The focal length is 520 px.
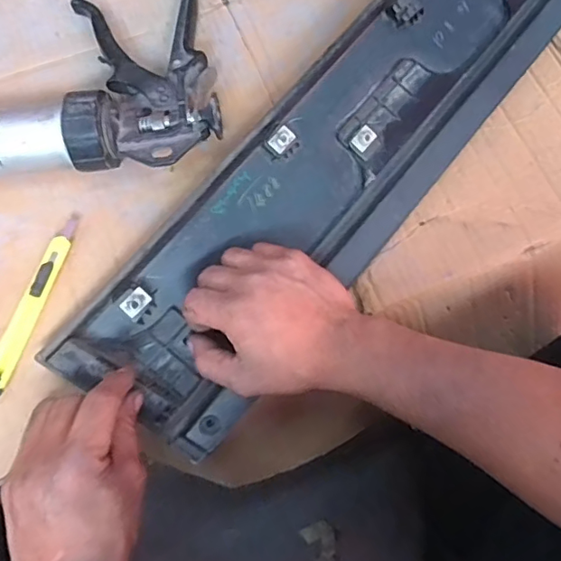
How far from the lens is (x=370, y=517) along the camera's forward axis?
728 mm

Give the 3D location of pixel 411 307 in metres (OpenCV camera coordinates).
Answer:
(0.107, 0.018, 0.429)

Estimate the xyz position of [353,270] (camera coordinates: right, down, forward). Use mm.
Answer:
(61, -12, 430)

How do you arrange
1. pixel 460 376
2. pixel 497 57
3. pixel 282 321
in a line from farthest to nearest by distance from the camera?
pixel 497 57 > pixel 282 321 > pixel 460 376

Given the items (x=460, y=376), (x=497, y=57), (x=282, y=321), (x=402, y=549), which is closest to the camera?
(x=460, y=376)

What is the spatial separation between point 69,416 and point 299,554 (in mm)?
461

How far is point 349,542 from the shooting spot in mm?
728

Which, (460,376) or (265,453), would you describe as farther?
(265,453)

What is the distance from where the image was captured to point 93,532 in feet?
1.129

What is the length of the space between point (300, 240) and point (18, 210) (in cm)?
23.6

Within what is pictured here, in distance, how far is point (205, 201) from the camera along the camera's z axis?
41.8 cm

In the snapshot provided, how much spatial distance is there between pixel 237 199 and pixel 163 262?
7.6 centimetres

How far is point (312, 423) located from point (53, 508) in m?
0.214

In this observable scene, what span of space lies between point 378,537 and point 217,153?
539 mm

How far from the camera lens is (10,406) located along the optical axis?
1.414 feet

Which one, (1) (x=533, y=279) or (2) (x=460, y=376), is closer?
(2) (x=460, y=376)

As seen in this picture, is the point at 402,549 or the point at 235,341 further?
the point at 402,549

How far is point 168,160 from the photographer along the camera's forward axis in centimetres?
41.3

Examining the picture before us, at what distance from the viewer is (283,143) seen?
40.7cm

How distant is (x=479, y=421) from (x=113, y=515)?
0.223m

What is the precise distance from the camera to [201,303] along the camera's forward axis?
0.376m

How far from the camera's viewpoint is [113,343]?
42.7 cm

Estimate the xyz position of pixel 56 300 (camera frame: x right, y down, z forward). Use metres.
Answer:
(-0.172, 0.010, 0.428)
